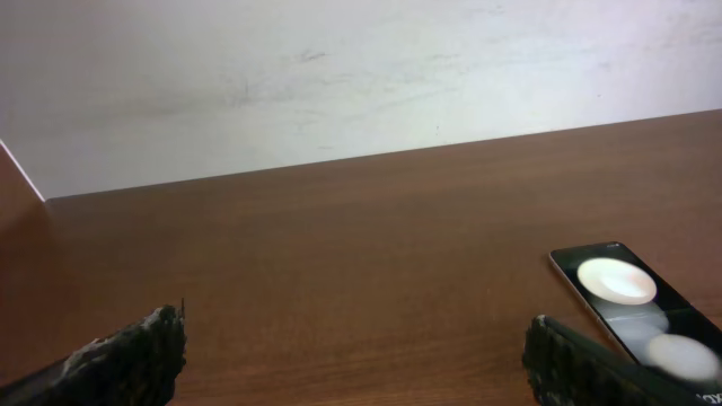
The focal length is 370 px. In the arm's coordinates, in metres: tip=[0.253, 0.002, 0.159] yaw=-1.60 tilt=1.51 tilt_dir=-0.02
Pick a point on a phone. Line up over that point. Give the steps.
Phone: pixel (660, 328)
Spot straight below the gripper: below the picture
Gap right in the picture: about 0.203 m
Gap up in the picture: about 0.126 m
Picture right, in the arm's axes = (cos(yaw), sin(yaw)) = (cos(-1.60), sin(-1.60)) = (-0.029, -1.000)
Picture up, in the arm's axes = (-sin(yaw), cos(yaw)) = (1.000, -0.029)
Move = gap right * picture right + gap up * picture up = 0.203 * (-0.029, -1.000) + 0.126 * (1.000, -0.029) = (0.120, -0.207) m
Target = tip + move = (0.253, 0.002) + (0.120, -0.207) = (0.373, -0.205) m
Length of the move = sqrt(0.120^2 + (-0.207)^2) = 0.239 m
Lined up to begin with (within 0.02 m)? 0.239 >= 0.02, so no
